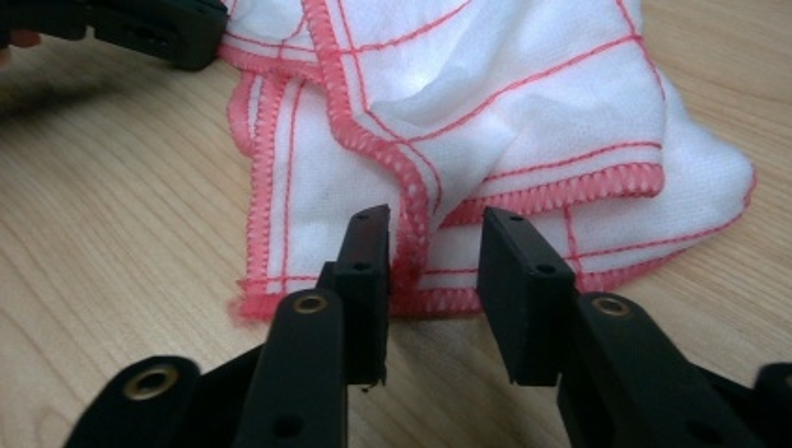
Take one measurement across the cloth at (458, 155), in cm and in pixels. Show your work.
Real size ≈ 13.2 cm
Opposite edges: (252, 158), (737, 153)
Apparent size = √((737 − 252)² + (158 − 153)²) = 485 px
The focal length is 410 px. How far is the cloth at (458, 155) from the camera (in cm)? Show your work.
Depth = focal length × real size / apparent size = 410 × 13.2 / 485 = 11.2 cm
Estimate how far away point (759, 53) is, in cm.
14.4
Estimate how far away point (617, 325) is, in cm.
6.4
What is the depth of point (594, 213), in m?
0.105
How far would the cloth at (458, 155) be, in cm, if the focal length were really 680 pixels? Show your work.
Depth = focal length × real size / apparent size = 680 × 13.2 / 485 = 18.5 cm
